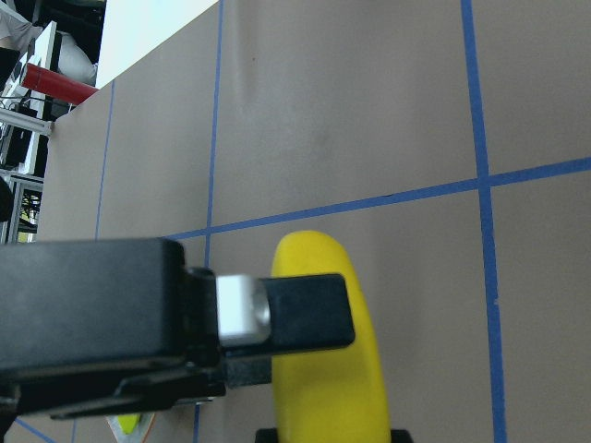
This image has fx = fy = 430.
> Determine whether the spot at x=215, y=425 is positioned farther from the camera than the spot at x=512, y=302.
Yep.
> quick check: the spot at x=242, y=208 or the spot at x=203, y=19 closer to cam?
The spot at x=242, y=208.
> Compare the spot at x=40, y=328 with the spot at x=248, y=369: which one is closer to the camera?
The spot at x=40, y=328.
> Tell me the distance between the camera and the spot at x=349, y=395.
13.6 centimetres.
